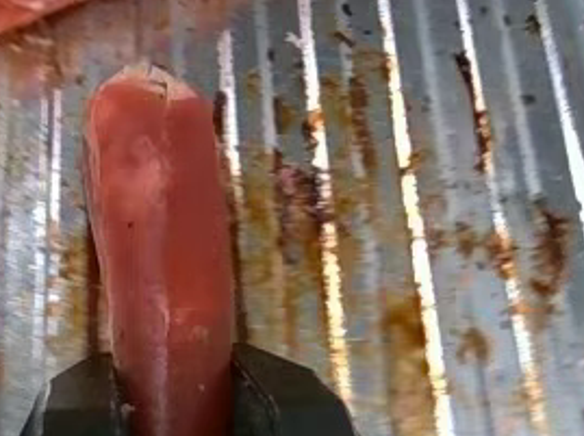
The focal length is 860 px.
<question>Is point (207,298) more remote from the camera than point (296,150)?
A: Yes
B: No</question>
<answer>B</answer>
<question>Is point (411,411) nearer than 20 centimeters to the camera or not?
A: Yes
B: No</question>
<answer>A</answer>
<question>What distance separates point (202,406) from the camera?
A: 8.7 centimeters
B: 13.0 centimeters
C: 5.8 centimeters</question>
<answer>A</answer>
